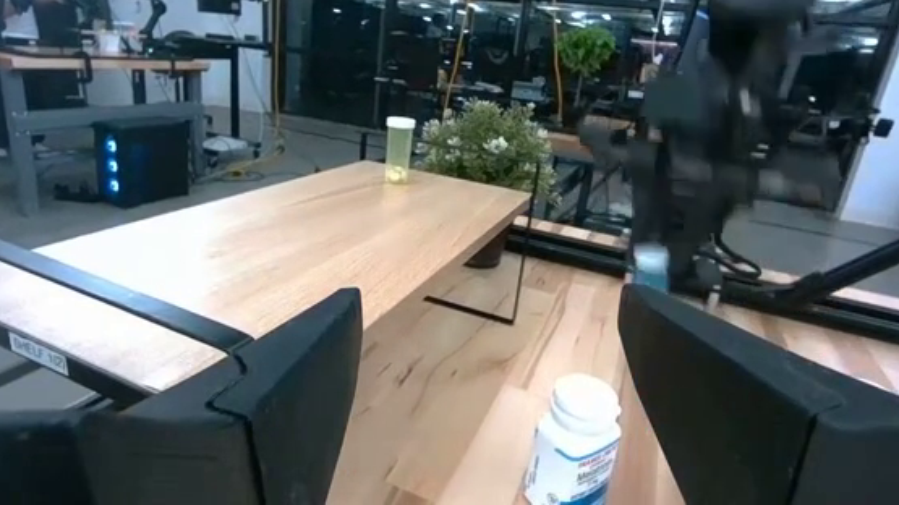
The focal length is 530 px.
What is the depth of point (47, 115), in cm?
257.4
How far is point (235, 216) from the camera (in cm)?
37.4
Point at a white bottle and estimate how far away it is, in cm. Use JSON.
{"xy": [579, 431], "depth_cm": 31.1}
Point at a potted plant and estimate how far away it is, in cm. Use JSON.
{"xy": [486, 146], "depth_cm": 63.6}
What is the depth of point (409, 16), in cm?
420.0
